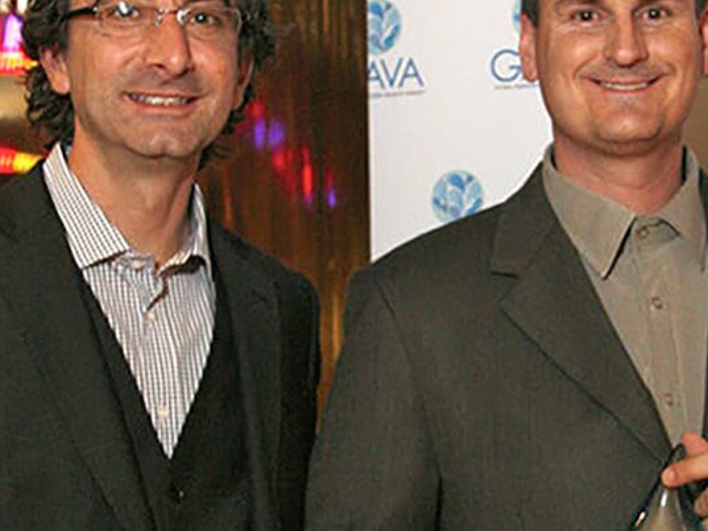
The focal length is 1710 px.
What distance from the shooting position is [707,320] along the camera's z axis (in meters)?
2.24

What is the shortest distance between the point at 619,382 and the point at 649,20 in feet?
1.66

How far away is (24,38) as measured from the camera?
2.58 m

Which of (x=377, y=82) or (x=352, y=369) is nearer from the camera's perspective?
(x=352, y=369)

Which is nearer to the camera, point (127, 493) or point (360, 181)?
point (127, 493)

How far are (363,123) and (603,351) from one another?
16.8 feet

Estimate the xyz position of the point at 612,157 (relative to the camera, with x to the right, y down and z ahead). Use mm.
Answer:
(347, -146, 2292)

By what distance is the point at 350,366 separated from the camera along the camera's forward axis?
2.28 metres

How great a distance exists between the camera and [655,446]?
2.12 metres

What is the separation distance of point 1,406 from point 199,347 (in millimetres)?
313

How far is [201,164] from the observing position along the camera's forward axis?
267 centimetres

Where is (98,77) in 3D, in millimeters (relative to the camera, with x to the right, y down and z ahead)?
(-349, -258, 2408)

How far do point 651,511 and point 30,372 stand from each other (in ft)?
2.70

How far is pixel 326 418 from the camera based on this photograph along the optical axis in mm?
2286

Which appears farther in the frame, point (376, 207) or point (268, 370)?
point (376, 207)

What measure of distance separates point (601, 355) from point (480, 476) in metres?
0.22

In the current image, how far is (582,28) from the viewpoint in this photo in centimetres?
230

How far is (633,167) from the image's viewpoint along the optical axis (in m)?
2.29

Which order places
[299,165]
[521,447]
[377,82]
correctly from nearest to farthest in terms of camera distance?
[521,447]
[377,82]
[299,165]

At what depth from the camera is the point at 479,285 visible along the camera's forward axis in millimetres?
2276

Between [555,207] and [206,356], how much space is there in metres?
0.53

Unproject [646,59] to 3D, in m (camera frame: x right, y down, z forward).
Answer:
(0.39, -0.27, 2.26)

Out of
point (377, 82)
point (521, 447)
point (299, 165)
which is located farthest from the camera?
point (299, 165)
